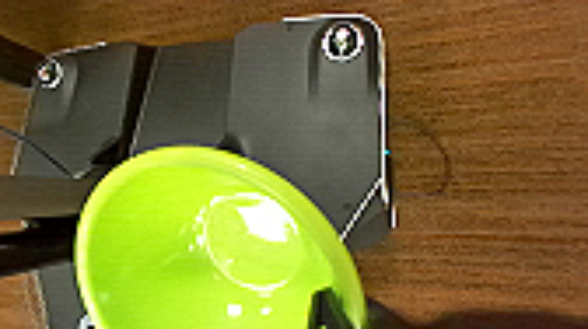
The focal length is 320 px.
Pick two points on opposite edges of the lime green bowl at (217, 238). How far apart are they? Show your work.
Real span ≈ 10.7 cm
Opposite edges: (78, 238), (337, 238)
Span in pixels = 337 − 78 = 259 px
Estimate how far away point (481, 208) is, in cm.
57.5
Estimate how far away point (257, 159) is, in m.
0.46
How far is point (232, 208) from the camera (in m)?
0.16
